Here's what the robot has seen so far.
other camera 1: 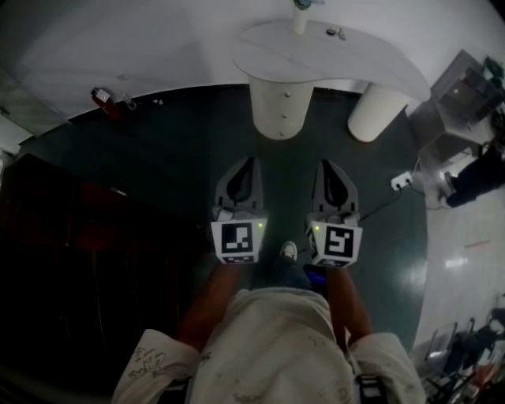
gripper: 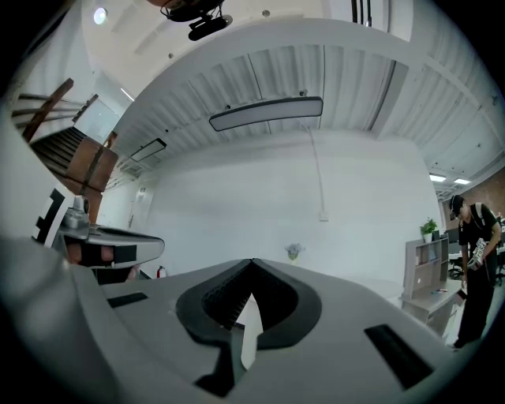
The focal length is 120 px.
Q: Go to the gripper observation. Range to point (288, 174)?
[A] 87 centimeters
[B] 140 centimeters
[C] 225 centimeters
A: [B]
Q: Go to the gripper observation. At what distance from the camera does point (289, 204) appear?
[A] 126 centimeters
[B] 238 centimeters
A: [A]
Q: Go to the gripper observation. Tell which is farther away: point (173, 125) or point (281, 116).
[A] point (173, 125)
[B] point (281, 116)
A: [A]
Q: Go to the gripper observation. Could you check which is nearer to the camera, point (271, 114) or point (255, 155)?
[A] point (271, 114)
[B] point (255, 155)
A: [A]
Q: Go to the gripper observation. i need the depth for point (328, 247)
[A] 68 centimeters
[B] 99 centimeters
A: [B]
